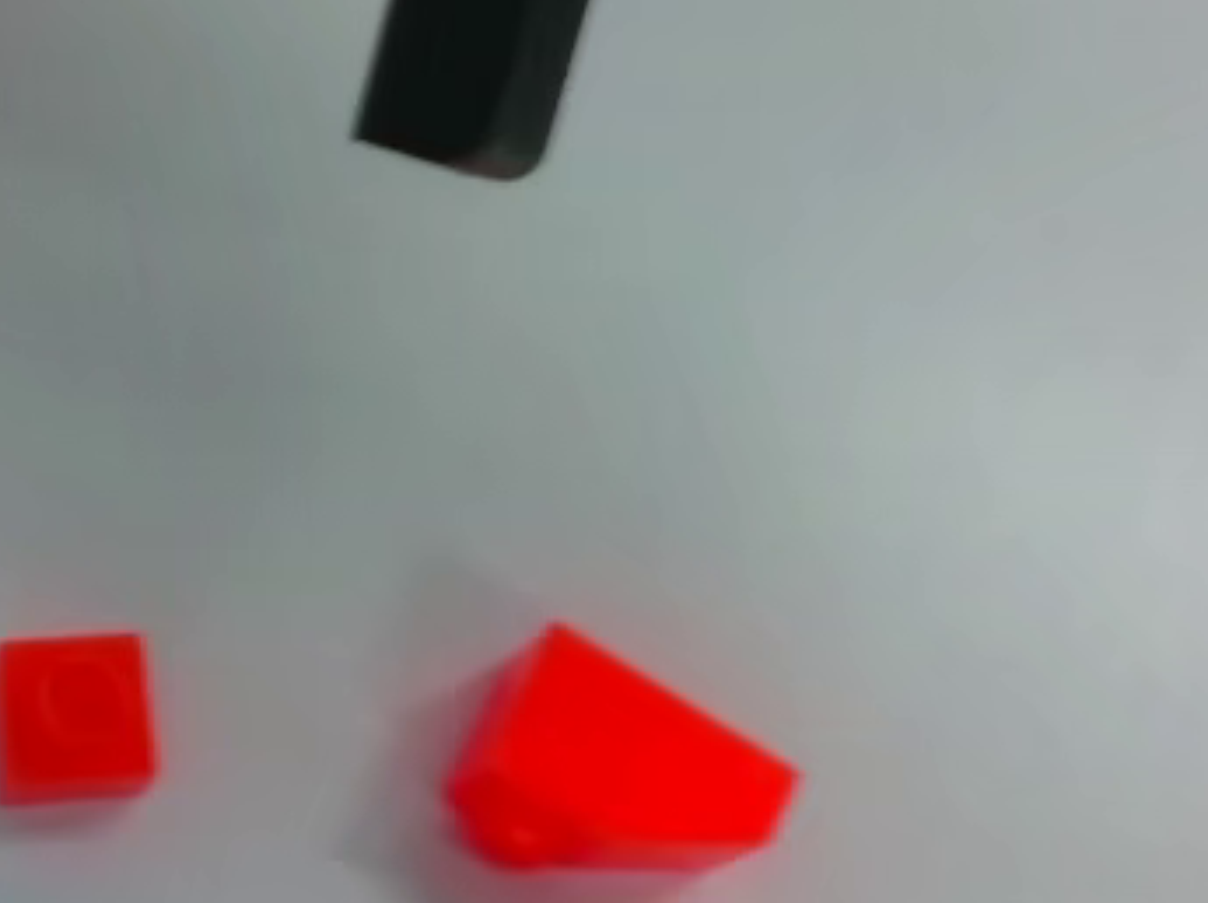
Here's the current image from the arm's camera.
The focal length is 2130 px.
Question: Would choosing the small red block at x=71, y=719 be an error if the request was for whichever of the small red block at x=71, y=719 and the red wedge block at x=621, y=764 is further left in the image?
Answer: No

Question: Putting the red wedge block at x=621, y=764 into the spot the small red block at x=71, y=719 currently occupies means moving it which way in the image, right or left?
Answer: Left

